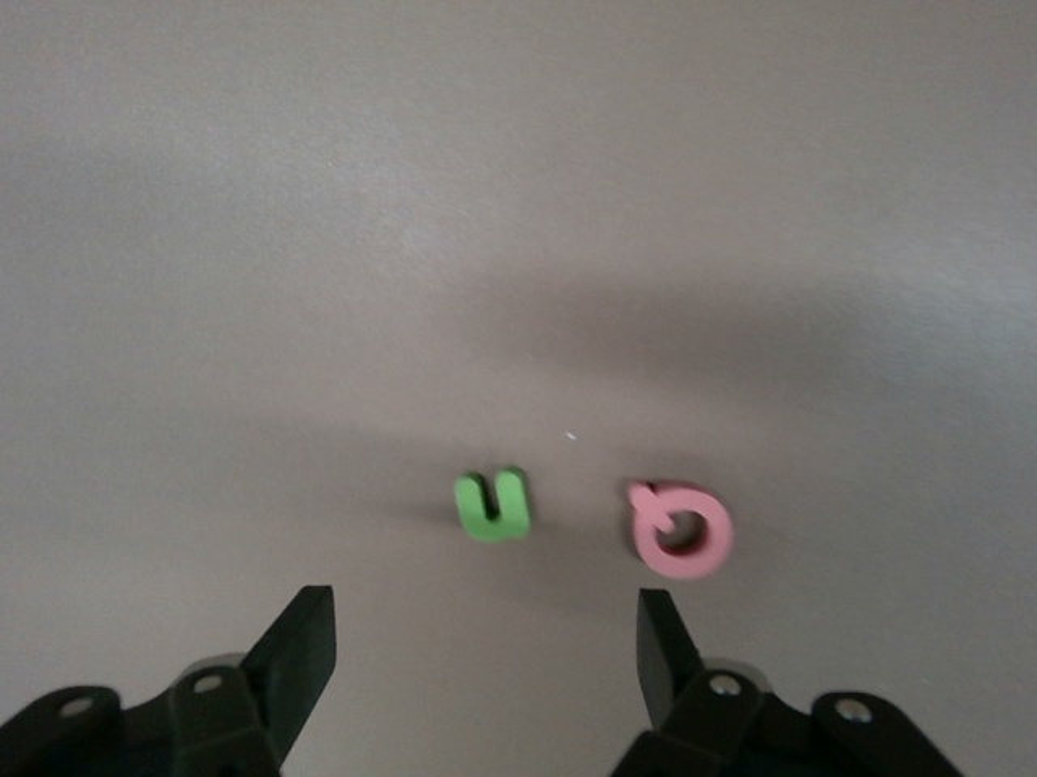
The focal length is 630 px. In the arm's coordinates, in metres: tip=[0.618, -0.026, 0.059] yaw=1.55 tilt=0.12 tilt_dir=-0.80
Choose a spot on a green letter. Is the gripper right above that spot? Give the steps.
Green letter: at (493, 526)
Spot straight below the gripper: (507, 545)
Gap right in the picture ~ -0.005 m
Gap up in the picture ~ 0.007 m
Picture right, in the arm's axes = (cos(yaw), sin(yaw)) = (cos(1.55), sin(1.55)) = (0.021, 1.000)
Picture up, in the arm's axes = (-sin(yaw), cos(yaw)) = (-1.000, 0.021)
Move = gap right * picture right + gap up * picture up = -0.005 * (0.021, 1.000) + 0.007 * (-1.000, 0.021) = (-0.007, -0.005) m
Goal = tip + move = (0.618, -0.026) + (-0.007, -0.005) = (0.611, -0.031) m
Length of the move = sqrt((-0.007)**2 + (-0.005)**2) = 0.009 m
Lined up (within 0.02 m)? 0.009 < 0.02, so yes
